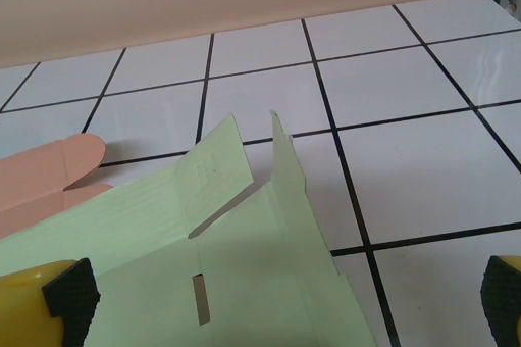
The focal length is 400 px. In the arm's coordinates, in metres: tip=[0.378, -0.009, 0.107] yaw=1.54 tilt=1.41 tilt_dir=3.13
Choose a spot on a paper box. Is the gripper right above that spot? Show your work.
Paper box: at (164, 301)
Going straight down, the gripper lands: below the picture
Offset right in the picture ≈ -0.072 m
Offset up in the picture ≈ 0.054 m
Picture right, in the arm's axes = (cos(yaw), sin(yaw)) = (cos(1.54), sin(1.54)) = (0.031, 1.000)
Picture up, in the arm's axes = (-sin(yaw), cos(yaw)) = (-1.000, 0.031)
Move = offset right · picture right + offset up · picture up = -0.072 · (0.031, 1.000) + 0.054 · (-1.000, 0.031) = (-0.056, -0.070) m
New position = tip + move = (0.378, -0.009) + (-0.056, -0.070) = (0.322, -0.079) m
Length of the move = √((-0.056)² + (-0.070)²) = 0.090 m
Lined up (within 0.02 m)? 0.090 ≥ 0.02, so no
